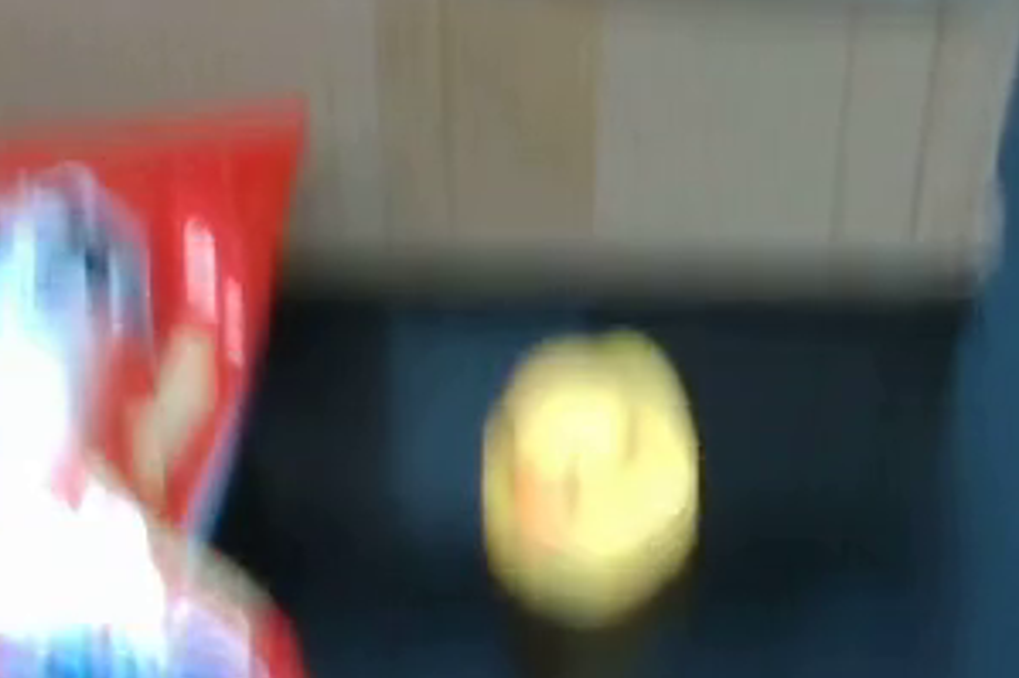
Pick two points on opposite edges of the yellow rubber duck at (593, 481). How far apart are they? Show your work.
Real span: about 4.6 cm
Edge pixels: (483, 487), (698, 477)
Span in pixels = sqrt((698 - 483)^2 + (487 - 477)^2) = 215 px
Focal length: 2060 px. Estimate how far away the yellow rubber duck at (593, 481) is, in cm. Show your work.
Distance = focal length * real span / span in pixels = 2060 * 4.6 / 215 = 44.1 cm
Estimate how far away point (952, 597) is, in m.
0.45
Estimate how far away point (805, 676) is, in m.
0.43
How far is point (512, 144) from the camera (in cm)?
49.7
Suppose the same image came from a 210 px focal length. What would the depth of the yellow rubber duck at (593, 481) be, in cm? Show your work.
Distance = focal length * real span / span in pixels = 210 * 4.6 / 215 = 4.5 cm
